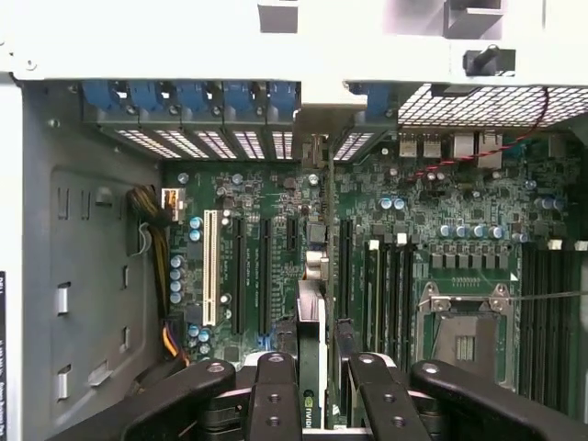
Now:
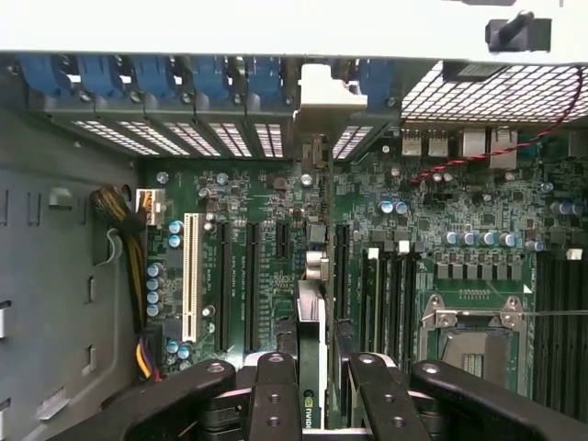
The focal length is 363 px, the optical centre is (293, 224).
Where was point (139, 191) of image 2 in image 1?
[164, 190]
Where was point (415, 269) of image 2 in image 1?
[412, 259]
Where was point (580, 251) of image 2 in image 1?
[560, 241]
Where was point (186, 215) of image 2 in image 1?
[206, 212]
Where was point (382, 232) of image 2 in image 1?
[382, 226]
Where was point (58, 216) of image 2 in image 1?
[102, 212]
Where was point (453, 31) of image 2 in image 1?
[437, 60]
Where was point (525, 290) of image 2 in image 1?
[512, 278]
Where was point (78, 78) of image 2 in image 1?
[125, 94]
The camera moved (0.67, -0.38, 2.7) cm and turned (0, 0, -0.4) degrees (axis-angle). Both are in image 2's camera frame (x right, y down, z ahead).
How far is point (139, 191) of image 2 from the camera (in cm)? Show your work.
In image 1: (164, 190)
Lens distortion: small
Corrected for the turn = (164, 190) rotated by (0, 0, 0.4) degrees = (164, 189)
Disparity in x = 164 − 139 = 25 px
Pixels from centre = 164 − 293 = -129 px
Depth = (focal length × move right − pixels from centre × move ahead) ÷ disparity = (363 × 0.67 − (-129) × 2.7) ÷ 25 = (243.21 − (-348.3)) ÷ 25 = 591.51 ÷ 25 = 23.7 cm
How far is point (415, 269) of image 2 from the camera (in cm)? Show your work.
In image 1: (412, 259)
Lens distortion: small
Corrected for the turn = (412, 259) rotated by (0, 0, 0.4) degrees = (412, 260)
Disparity in y = 260 − 269 = -9 px, too small to triangulate
Depth ≈ 24.8 cm
